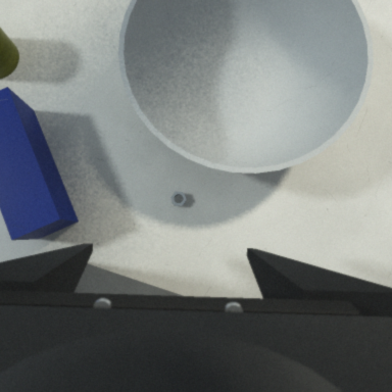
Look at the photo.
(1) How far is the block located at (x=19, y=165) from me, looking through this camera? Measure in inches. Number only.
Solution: 6.6
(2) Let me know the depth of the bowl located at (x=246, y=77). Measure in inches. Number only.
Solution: 8.7
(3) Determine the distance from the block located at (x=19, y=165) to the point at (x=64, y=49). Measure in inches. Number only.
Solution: 4.1
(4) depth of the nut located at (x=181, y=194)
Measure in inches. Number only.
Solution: 8.0
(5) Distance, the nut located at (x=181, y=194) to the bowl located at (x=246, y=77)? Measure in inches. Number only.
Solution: 3.9
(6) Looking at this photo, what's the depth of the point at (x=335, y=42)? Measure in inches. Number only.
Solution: 7.6
